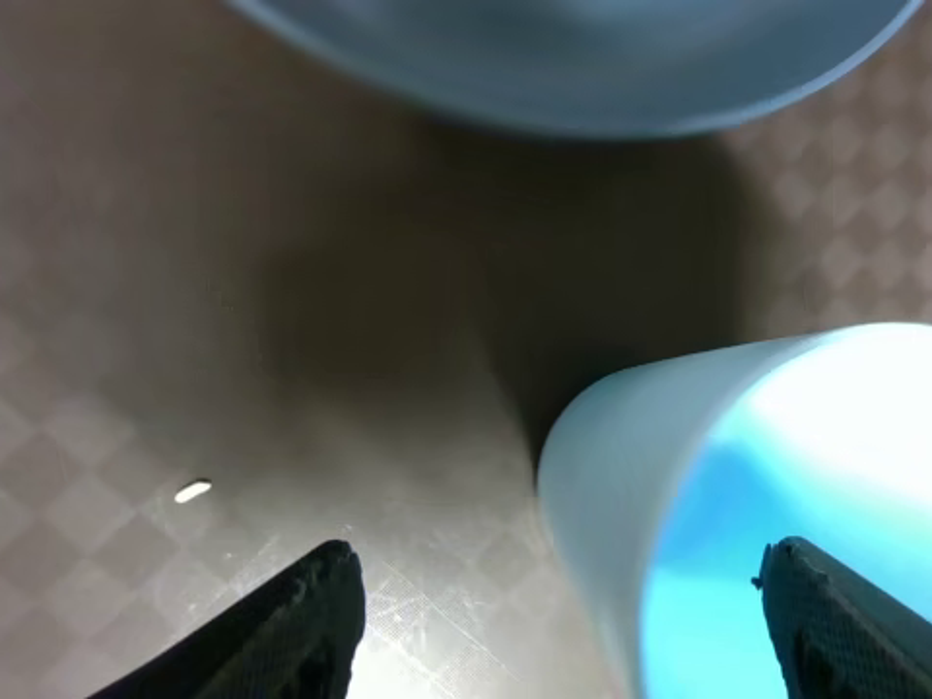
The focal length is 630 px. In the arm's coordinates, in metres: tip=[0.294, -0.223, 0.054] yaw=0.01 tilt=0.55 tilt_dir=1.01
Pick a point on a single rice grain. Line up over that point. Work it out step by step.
Single rice grain: pixel (193, 492)
Where the gripper would land: (551, 574)
Gap right in the picture ~ -0.061 m
Gap up in the picture ~ 0.003 m
Picture right, in the arm's axes = (cos(yaw), sin(yaw)) = (cos(0.01), sin(0.01)) = (1.000, 0.010)
Picture up, in the arm's axes = (-sin(yaw), cos(yaw)) = (-0.010, 1.000)
Move = gap right * picture right + gap up * picture up = -0.061 * (1.000, 0.010) + 0.003 * (-0.010, 1.000) = (-0.061, 0.002) m
New position = tip + move = (0.294, -0.223) + (-0.061, 0.002) = (0.233, -0.221) m
Distance to move = sqrt((-0.061)**2 + 0.002**2) = 0.061 m
Lined up before the move (within 0.02 m)? 0.061 >= 0.02, so no
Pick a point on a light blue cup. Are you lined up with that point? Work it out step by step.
Light blue cup: pixel (845, 484)
Where the gripper would land: (551, 574)
Gap right in the picture ~ 0.067 m
Gap up in the picture ~ 0.006 m
Picture right, in the arm's axes = (cos(yaw), sin(yaw)) = (cos(0.01), sin(0.01)) = (1.000, 0.010)
Picture up, in the arm's axes = (-sin(yaw), cos(yaw)) = (-0.010, 1.000)
Move = gap right * picture right + gap up * picture up = 0.067 * (1.000, 0.010) + 0.006 * (-0.010, 1.000) = (0.067, 0.007) m
New position = tip + move = (0.294, -0.223) + (0.067, 0.007) = (0.361, -0.216) m
Distance to move = sqrt(0.067**2 + 0.007**2) = 0.067 m
Lined up (within 0.02 m)? 0.067 >= 0.02, so no
